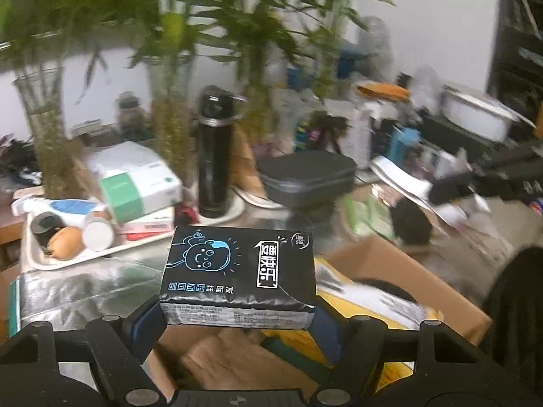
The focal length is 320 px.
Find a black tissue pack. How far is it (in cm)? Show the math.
Pixel: (239, 276)
Endpoints: (163, 274), (315, 281)
Span in pixels = sqrt((315 - 163)^2 + (281 - 274)^2) = 152 px
Real span: about 6.7 cm
Depth = focal length * real span / span in pixels = 320 * 6.7 / 152 = 14.1 cm
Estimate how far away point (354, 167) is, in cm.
64.5
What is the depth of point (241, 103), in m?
0.52
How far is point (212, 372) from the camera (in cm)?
22.6
